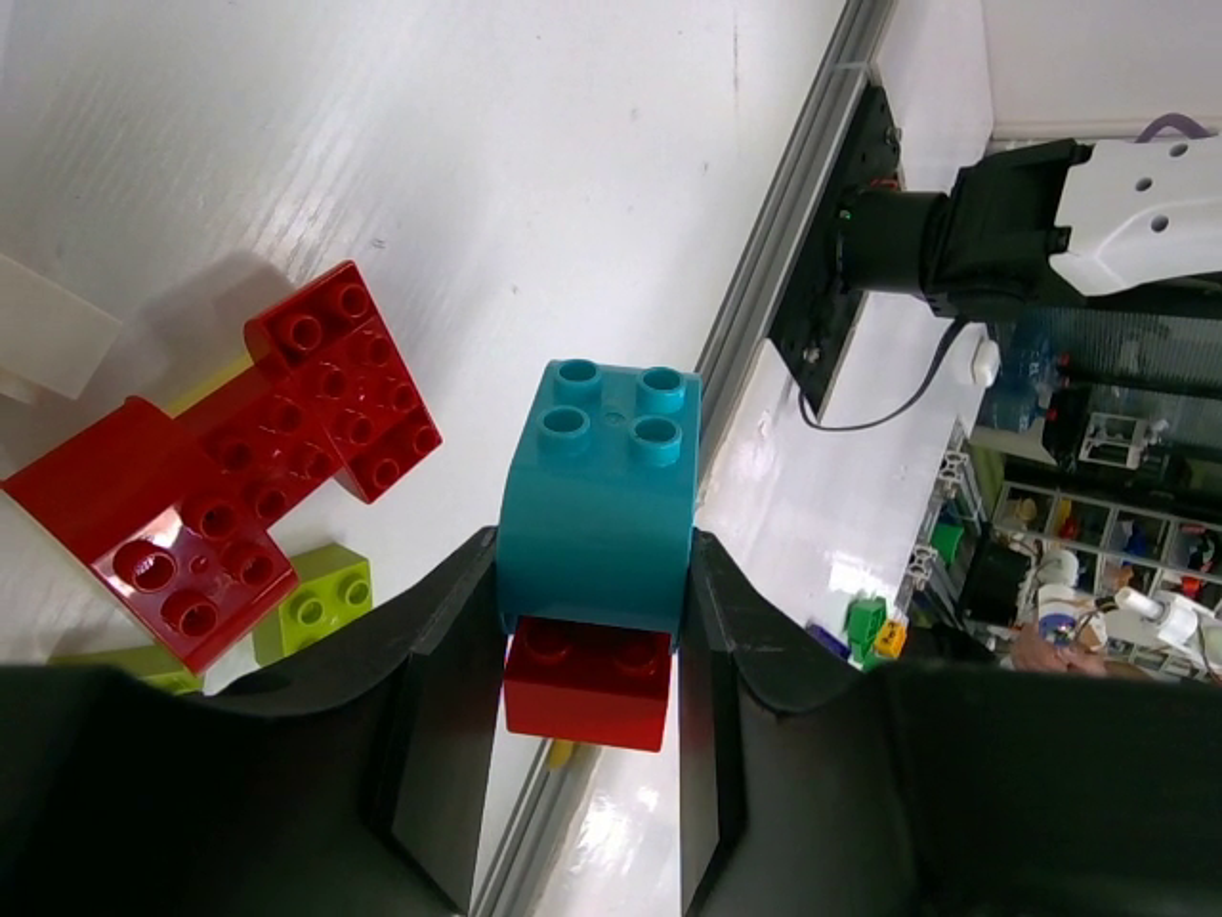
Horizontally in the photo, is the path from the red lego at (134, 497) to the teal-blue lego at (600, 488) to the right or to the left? right
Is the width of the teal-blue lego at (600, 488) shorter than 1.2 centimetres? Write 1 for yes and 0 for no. 0
